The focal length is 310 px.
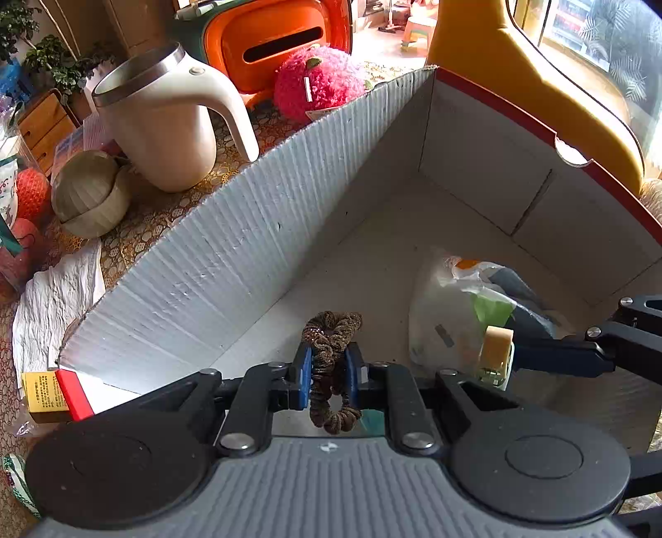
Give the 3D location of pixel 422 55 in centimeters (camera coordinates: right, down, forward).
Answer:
(58.4, -135.3, 148.6)

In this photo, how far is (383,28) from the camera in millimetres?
1705

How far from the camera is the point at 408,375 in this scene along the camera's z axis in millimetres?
96

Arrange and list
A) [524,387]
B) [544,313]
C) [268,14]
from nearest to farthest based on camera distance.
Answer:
[544,313] → [524,387] → [268,14]

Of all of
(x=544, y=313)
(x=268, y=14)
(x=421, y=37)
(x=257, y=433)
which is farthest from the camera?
(x=421, y=37)

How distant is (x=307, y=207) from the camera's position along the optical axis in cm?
17.4

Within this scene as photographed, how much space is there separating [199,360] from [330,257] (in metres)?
0.117

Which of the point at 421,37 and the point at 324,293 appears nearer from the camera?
the point at 324,293

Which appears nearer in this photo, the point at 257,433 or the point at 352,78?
the point at 257,433

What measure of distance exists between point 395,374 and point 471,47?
2.490 feet

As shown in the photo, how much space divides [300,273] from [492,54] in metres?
0.686

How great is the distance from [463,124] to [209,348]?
229 millimetres

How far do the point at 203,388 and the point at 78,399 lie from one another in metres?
0.068

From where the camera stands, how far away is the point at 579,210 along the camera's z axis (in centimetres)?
15.2

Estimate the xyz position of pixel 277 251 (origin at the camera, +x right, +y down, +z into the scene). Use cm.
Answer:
(-2.9, -1.4, 17.8)

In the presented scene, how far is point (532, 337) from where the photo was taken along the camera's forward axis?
130 mm

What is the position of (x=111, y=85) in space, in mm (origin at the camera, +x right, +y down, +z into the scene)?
(-191, -167, 183)

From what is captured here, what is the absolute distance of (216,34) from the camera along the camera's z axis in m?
0.214

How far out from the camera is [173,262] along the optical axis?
12.4cm

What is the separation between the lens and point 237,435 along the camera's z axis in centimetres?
6.0

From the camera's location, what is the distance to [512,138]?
16.1 cm

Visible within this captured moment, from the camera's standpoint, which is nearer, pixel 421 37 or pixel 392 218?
pixel 392 218

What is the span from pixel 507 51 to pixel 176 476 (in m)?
0.792
